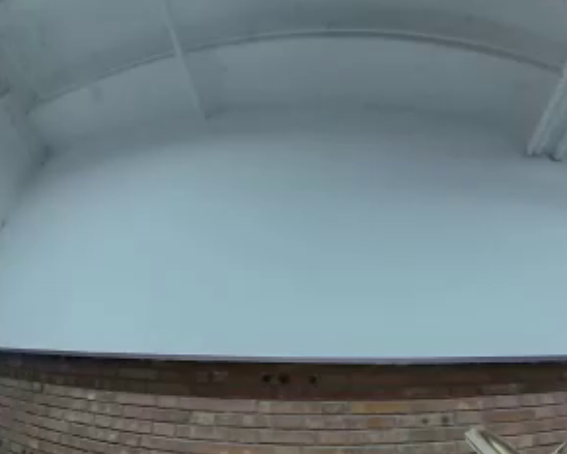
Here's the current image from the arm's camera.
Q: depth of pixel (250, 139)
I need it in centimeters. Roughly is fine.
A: 210 centimeters
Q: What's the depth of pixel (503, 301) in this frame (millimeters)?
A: 1001 millimeters
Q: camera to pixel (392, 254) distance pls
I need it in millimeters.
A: 1281 millimeters
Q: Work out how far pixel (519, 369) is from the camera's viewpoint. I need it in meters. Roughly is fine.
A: 0.89 meters
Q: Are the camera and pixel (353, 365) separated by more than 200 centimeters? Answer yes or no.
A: No
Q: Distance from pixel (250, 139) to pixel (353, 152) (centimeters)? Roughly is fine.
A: 69 centimeters
